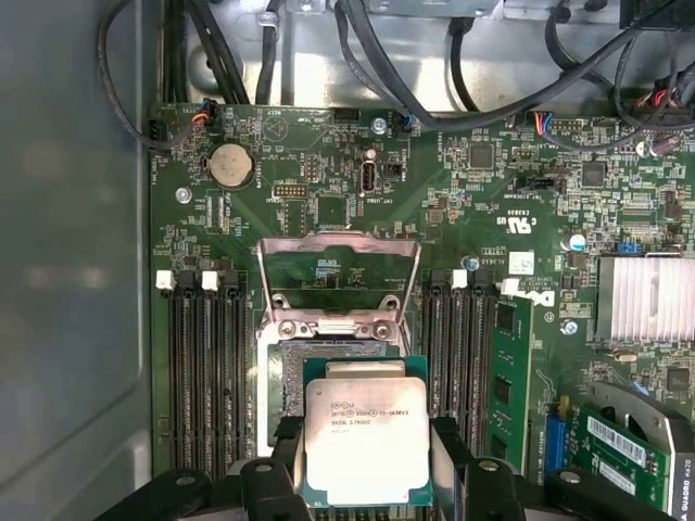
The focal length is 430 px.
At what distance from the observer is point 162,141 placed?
19.4cm

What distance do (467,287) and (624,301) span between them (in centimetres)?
7.8

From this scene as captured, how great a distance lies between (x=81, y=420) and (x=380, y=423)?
0.360ft

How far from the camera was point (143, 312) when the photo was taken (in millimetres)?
207

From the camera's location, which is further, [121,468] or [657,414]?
[121,468]

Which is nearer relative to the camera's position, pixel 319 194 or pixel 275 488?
pixel 275 488

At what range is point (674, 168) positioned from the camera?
0.219 meters

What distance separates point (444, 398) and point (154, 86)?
21.3 centimetres

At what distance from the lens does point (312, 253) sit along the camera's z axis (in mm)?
214

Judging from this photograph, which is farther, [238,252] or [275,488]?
[238,252]

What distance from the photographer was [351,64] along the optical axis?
15.5 cm

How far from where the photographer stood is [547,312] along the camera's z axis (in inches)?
8.67

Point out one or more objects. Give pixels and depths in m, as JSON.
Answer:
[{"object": "cpu cover", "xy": [339, 238], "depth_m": 0.212}]

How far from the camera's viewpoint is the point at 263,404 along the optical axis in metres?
0.215

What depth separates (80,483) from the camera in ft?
0.517

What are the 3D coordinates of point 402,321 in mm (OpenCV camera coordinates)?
(29, 28, 215)

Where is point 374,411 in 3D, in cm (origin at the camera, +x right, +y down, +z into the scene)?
(1.0, 5.1, 15.0)

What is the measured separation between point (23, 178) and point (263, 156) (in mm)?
105
